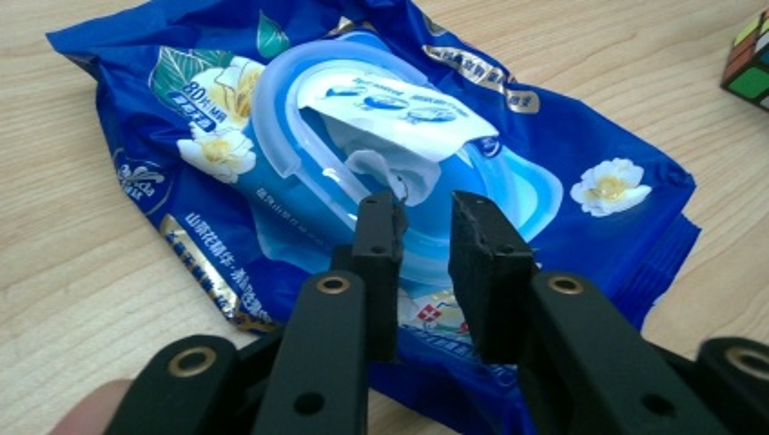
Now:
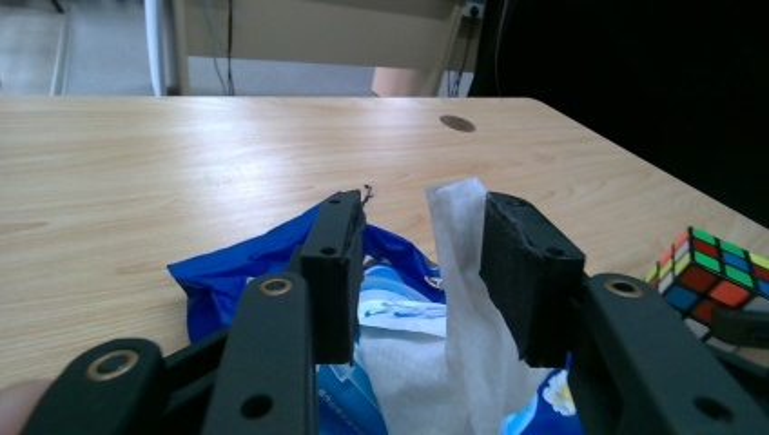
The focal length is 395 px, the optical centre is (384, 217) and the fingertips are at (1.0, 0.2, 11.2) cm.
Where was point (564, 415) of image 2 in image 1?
[594, 217]
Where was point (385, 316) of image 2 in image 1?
[351, 102]
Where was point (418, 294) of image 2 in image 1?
[411, 69]
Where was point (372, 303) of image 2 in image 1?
[341, 78]
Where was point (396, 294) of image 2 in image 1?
[378, 68]
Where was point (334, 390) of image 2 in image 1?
[277, 189]
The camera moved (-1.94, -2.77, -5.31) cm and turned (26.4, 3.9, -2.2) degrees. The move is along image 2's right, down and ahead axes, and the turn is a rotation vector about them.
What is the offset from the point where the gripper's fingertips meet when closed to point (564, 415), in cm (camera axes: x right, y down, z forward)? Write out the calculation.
In image 1: (594, 217)
Lens distortion: small
With the camera's turn undone = (594, 217) rotated by (-26.4, -3.9, 2.2) degrees = (579, 418)
Parallax in x = 579 − 564 = 15 px
Pixels from centre = 579 − 384 = 195 px
Depth = (focal length × move right − pixels from centre × move ahead) ÷ parallax = (395 × (-1.94) − 195 × (-5.31)) ÷ 15 = (-766.3 − (-1035.45)) ÷ 15 = 269.15 ÷ 15 = 17.9 cm
Right of the camera ≈ 8.3 cm
Down from the camera ≈ 9.1 cm
From the fingertips = (right, down, depth) − fingertips = (8.3, 9.1, 17.9) − (1.0, 0.2, 11.2) = (7.3, 8.9, 6.7) cm
Between the fingers? no
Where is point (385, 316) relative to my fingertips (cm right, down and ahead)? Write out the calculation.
In image 1: (351, 102)
Lens distortion: small
With the camera's turn undone = (351, 102) rotated by (-26.4, -3.9, 2.2) degrees = (325, 286)
Parallax in x = 325 − 385 = -60 px
Pixels from centre = 325 − 384 = -59 px
Depth = (focal length × move right − pixels from centre × move ahead) ÷ parallax = (395 × (-1.94) − (-59) × (-5.31)) ÷ (-60) = (-766.3 − 313.29) ÷ (-60) = -1079.59 ÷ (-60) = 18.0 cm
Right of the camera = (x − centre x) × depth ÷ focal length = (385 − 384) × 18.0 ÷ 395 = 0.0 cm
Down from the camera = (y − centre y) × depth ÷ focal length = (316 − 217) × 18.0 ÷ 395 = 4.5 cm
From the fingertips = (right, down, depth) − fingertips = (0.0, 4.5, 18.0) − (1.0, 0.2, 11.2) = (-1.0, 4.3, 6.8) cm
Between the fingers? no
